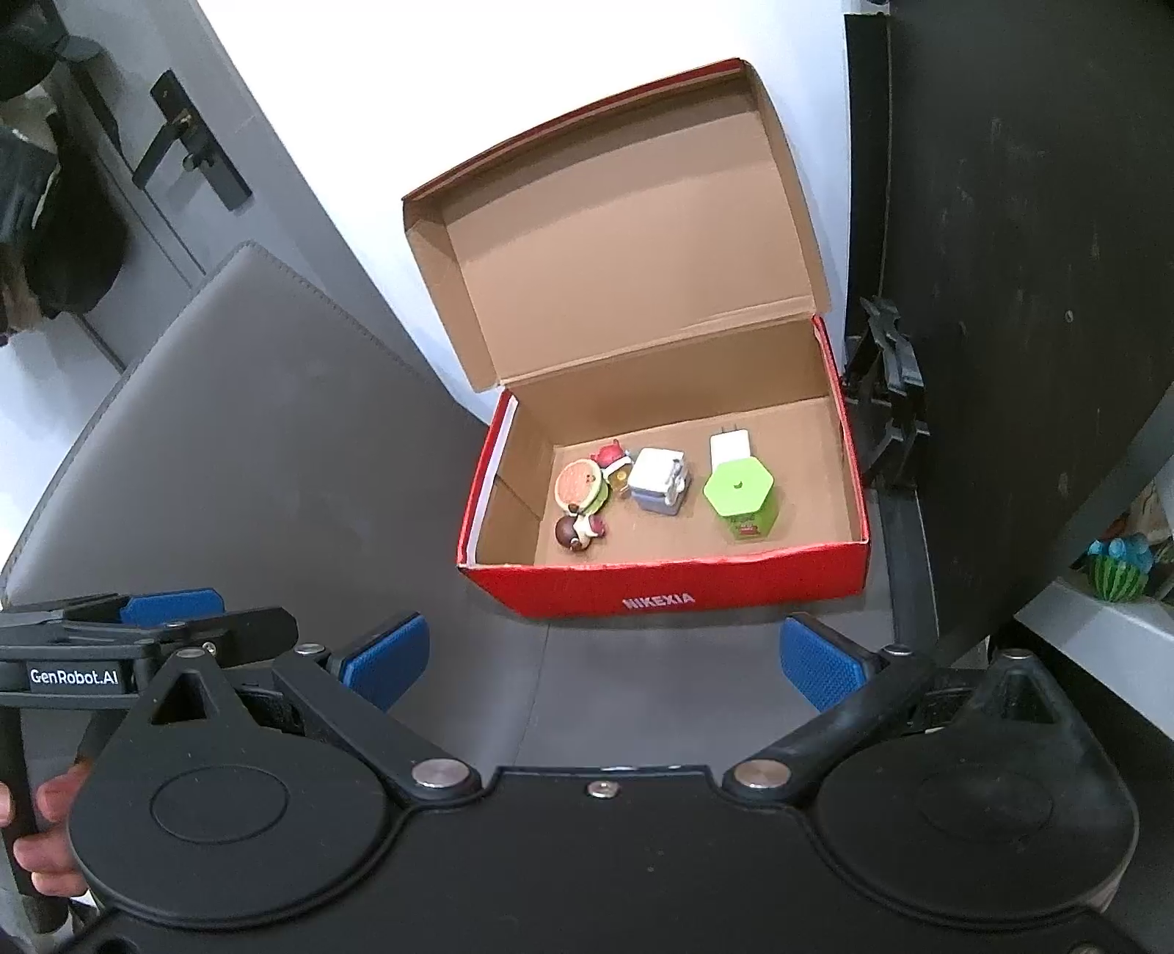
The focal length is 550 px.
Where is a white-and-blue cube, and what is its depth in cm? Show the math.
Location: (659, 479)
Edges: (651, 511), (665, 449)
Span in pixels = √((665 − 651)² + (511 − 449)²) = 64 px
Actual span ≈ 5.9 cm
Depth = focal length × actual span ÷ span in pixels = 550 × 5.9 ÷ 64 = 50.7 cm
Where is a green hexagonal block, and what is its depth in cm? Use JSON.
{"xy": [739, 494], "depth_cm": 43.2}
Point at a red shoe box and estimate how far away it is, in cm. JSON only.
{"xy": [661, 584], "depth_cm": 39.2}
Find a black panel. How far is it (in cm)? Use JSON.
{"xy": [1013, 294], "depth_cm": 21.5}
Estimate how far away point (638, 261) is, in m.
0.44
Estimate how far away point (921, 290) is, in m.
0.35
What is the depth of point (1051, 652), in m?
0.25
